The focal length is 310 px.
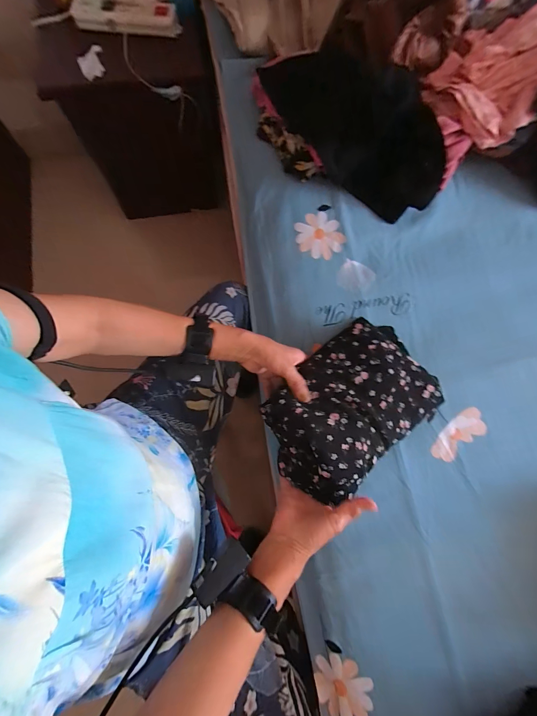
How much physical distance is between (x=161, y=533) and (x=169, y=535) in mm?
13

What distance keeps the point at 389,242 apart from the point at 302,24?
459 mm

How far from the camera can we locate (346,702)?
17.32 inches

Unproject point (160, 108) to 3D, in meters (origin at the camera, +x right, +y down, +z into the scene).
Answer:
(-0.311, -0.719, 0.907)

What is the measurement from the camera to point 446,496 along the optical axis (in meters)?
0.509

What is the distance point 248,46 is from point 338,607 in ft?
3.670

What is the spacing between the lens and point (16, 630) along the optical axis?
0.555 ft

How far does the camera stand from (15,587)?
0.181 meters

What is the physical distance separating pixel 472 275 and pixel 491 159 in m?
0.248

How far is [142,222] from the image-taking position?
4.365 feet

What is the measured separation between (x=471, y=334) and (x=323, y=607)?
0.530 metres

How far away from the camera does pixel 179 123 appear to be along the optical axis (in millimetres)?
955

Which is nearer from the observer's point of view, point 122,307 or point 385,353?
point 122,307

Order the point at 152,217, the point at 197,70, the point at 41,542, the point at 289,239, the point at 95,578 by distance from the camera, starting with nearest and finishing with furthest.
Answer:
the point at 41,542, the point at 95,578, the point at 289,239, the point at 197,70, the point at 152,217

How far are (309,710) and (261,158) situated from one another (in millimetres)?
959

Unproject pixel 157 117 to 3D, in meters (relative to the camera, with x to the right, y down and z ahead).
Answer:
(-0.335, -0.721, 0.943)

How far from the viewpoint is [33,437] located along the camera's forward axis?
0.777 feet

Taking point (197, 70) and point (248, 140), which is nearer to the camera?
point (248, 140)

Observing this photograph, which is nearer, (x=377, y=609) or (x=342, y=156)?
(x=377, y=609)

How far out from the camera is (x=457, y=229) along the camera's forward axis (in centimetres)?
63.1

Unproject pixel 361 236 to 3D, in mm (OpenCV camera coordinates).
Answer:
(181, -236, 613)

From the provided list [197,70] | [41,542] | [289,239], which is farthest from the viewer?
[197,70]

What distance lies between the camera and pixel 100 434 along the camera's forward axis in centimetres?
31.6
